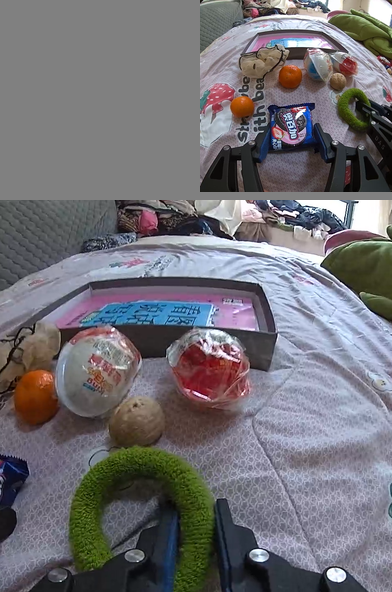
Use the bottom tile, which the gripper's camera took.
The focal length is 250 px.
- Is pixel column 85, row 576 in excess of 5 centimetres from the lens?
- Yep.
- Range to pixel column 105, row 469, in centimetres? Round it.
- Roughly 12 centimetres.
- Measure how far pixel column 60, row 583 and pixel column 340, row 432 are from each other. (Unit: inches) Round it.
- Roughly 7 inches.
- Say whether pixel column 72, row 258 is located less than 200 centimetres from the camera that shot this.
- Yep.
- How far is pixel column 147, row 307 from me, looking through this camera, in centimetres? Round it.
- Roughly 34 centimetres.
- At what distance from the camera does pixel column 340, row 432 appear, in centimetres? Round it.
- Roughly 16 centimetres.
